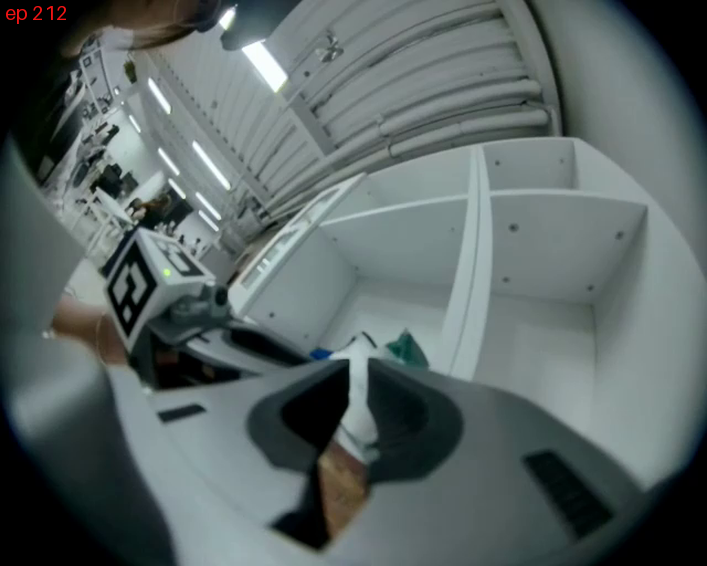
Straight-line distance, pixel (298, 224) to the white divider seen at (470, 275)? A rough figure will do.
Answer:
Around 21 inches
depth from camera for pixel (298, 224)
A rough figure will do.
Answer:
Around 21 inches
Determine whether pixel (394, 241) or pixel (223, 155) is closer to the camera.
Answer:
Pixel (394, 241)
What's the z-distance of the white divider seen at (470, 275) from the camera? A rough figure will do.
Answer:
Around 5 inches
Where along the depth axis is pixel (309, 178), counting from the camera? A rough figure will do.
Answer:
Around 62 inches
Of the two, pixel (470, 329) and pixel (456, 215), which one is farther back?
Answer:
Pixel (456, 215)
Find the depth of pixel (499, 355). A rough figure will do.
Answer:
Around 10 inches
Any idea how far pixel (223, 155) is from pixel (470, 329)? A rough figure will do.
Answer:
Around 153 inches
